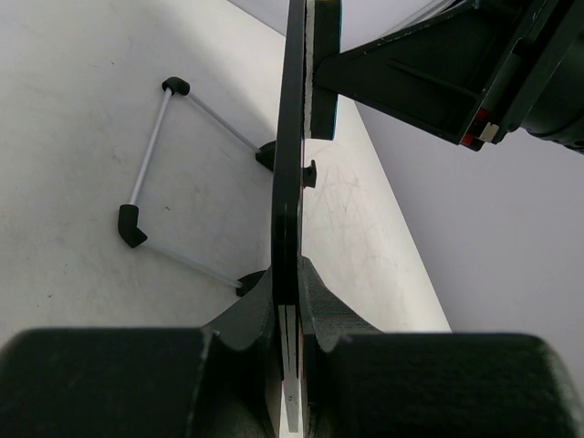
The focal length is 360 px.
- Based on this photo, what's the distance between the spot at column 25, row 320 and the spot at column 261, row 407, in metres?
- 0.147 m
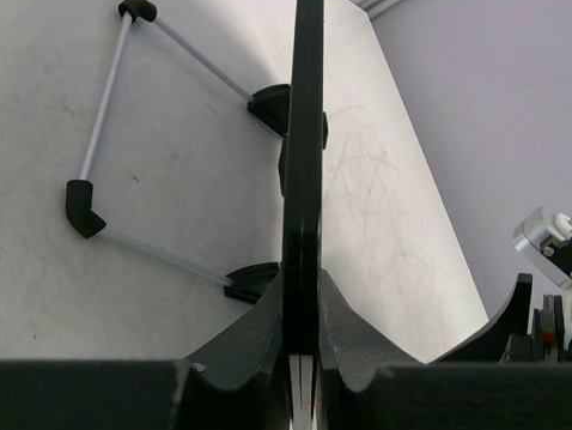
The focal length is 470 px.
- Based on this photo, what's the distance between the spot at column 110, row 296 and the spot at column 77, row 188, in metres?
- 0.050 m
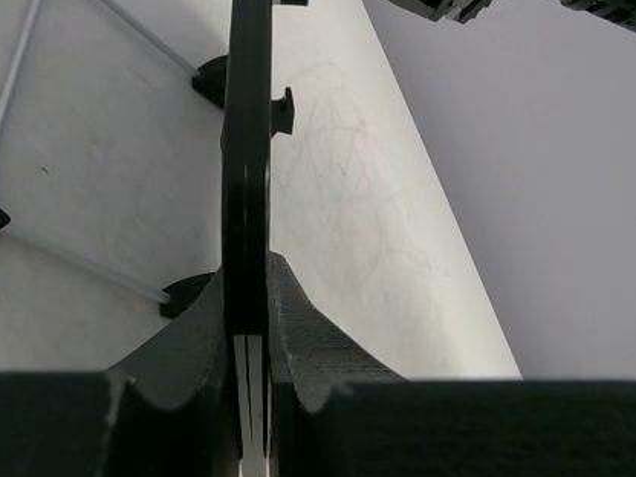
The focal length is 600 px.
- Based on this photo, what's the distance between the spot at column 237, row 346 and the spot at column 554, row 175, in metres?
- 0.735 m
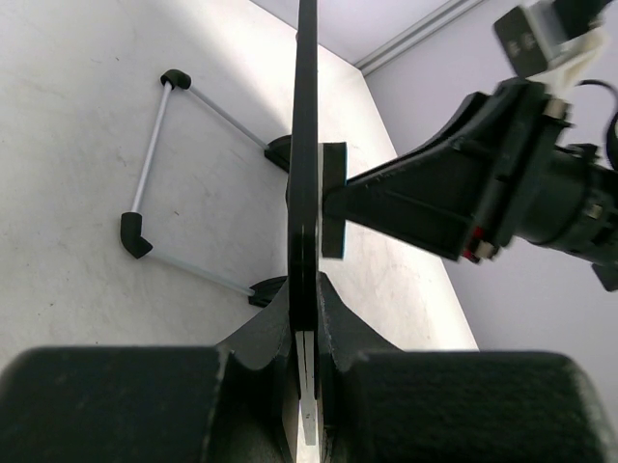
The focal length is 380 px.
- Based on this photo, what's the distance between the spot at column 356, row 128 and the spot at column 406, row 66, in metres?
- 0.272 m
